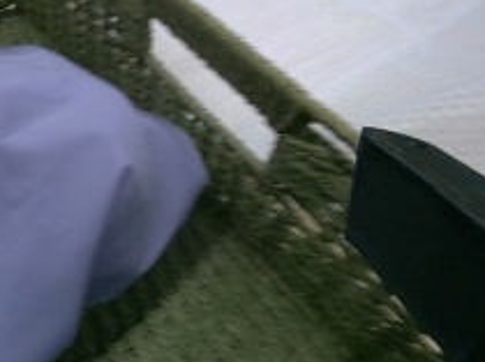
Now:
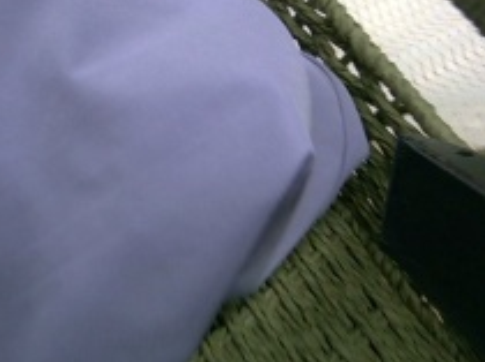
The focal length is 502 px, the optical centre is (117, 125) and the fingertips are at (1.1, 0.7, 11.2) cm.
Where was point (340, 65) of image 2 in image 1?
[191, 124]
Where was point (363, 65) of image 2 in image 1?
[203, 122]
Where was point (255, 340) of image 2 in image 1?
[167, 328]
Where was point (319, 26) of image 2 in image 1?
[176, 102]
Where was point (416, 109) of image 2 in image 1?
[234, 144]
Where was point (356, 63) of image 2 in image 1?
[199, 121]
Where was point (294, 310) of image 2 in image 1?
[195, 305]
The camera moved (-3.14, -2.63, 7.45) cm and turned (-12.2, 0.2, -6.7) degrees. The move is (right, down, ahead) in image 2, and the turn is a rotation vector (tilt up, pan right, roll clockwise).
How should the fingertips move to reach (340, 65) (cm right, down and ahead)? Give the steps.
In image 1: (191, 124)
Lens distortion: small
With the camera's turn undone = (191, 124) rotated by (12.2, -0.2, 6.7) degrees = (197, 25)
Shift in x = 197 - 340 = -143 px
Pixels from centre = 197 - 117 = 80 px
Depth = (focal length * move right - pixels from centre * move ahead) / shift = (502 * (-3.14) - 80 * 7.45) / (-143) = (-1576.28 - 596) / (-143) = -2172.28 / (-143) = 15.2 cm
Right of the camera = (x - centre x) * depth / focal length = (340 - 117) * 15.2 / 502 = 6.8 cm
Down from the camera = (y - centre y) * depth / focal length = (65 - 125) * 15.2 / 502 = -1.8 cm
From the fingertips = (right, down, depth) - fingertips = (6.8, -1.8, 15.2) - (1.1, 0.7, 11.2) = (5.7, -2.5, 4.0) cm
Is that point where the fingertips would close? no
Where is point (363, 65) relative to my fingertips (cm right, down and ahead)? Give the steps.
In image 1: (203, 122)
Lens distortion: small
With the camera's turn undone = (203, 122) rotated by (12.2, -0.2, 6.7) degrees = (209, 24)
Shift in x = 209 - 363 = -154 px
Pixels from centre = 209 - 117 = 92 px
Depth = (focal length * move right - pixels from centre * move ahead) / shift = (502 * (-3.14) - 92 * 7.45) / (-154) = (-1576.28 - 685.4) / (-154) = -2261.68 / (-154) = 14.7 cm
Right of the camera = (x - centre x) * depth / focal length = (363 - 117) * 14.7 / 502 = 7.2 cm
Down from the camera = (y - centre y) * depth / focal length = (65 - 125) * 14.7 / 502 = -1.8 cm
From the fingertips = (right, down, depth) - fingertips = (7.2, -1.8, 14.7) - (1.1, 0.7, 11.2) = (6.1, -2.5, 3.5) cm
Is that point where the fingertips would close? no
